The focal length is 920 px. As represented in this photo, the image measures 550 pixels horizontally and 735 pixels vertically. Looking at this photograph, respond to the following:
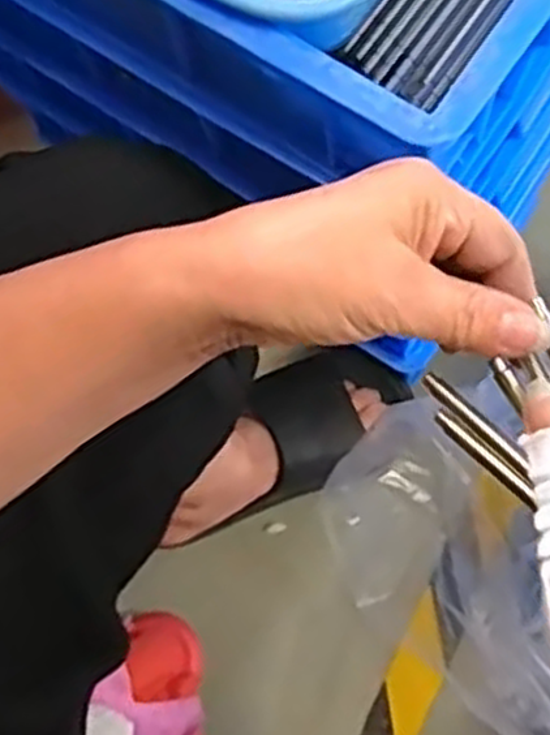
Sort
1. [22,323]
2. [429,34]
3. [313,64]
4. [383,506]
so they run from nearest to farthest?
[22,323] → [313,64] → [429,34] → [383,506]

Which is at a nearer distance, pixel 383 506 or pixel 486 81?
pixel 486 81

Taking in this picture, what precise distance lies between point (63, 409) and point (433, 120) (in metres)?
0.174

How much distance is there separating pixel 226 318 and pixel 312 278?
1.28 inches

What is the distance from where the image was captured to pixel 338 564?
80.7 centimetres

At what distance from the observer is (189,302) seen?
31.2 cm

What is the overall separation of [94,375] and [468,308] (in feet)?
0.425

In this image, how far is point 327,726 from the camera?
0.785m

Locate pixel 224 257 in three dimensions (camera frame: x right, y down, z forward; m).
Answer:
(-0.016, -0.037, 0.308)

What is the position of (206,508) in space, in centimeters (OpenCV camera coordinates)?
(-4.6, 9.8, 73.3)

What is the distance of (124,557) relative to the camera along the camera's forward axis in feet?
1.710

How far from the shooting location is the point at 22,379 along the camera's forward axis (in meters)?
0.334

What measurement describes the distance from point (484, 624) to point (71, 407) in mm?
503

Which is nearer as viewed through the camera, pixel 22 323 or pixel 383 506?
pixel 22 323

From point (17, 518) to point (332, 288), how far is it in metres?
0.193

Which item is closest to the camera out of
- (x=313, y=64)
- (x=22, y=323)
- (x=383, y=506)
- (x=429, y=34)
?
(x=22, y=323)

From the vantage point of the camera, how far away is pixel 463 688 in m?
0.773

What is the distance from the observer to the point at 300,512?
827 millimetres

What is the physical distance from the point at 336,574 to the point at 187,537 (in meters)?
0.132

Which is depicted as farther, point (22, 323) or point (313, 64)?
point (313, 64)

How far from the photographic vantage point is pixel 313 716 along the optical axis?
789 mm

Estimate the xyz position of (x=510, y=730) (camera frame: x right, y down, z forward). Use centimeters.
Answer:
(17.7, 25.9, 72.6)

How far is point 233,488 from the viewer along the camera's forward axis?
2.388ft
